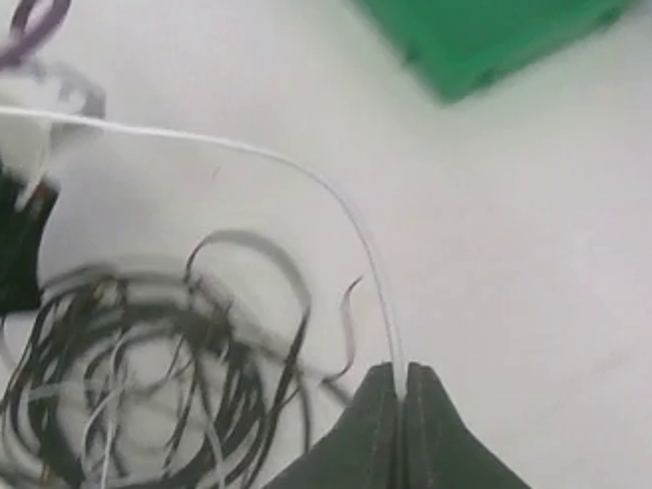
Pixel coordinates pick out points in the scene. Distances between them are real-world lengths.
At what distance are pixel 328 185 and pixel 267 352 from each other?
0.511 ft

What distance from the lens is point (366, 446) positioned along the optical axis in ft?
0.334

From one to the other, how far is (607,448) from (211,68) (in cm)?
46.0

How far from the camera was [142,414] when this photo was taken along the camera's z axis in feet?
1.803

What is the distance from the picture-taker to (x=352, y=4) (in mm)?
761

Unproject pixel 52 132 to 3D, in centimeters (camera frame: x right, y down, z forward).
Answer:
(-14.8, -6.1, 44.5)

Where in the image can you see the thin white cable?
(344, 205)

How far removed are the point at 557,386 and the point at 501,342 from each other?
2.13 inches

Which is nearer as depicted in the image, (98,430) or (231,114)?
(98,430)

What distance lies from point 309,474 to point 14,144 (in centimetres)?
37.2

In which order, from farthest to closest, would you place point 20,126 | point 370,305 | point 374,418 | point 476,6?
1. point 476,6
2. point 370,305
3. point 20,126
4. point 374,418

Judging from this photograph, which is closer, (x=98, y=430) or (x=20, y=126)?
(x=20, y=126)

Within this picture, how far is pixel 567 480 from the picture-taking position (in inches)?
21.32

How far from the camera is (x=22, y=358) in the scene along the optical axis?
1.834 ft

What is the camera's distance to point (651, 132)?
2.338 feet

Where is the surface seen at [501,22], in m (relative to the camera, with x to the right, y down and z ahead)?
(0.173, -0.219, 0.768)

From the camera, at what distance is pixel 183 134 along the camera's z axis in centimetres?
66.6

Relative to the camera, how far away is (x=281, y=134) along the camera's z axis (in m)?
0.680
